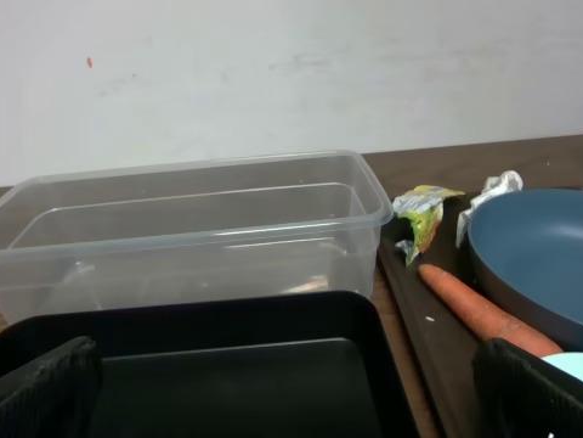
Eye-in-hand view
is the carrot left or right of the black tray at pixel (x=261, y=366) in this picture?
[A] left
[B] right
B

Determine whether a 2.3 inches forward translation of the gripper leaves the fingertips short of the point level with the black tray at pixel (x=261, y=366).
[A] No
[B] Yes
B

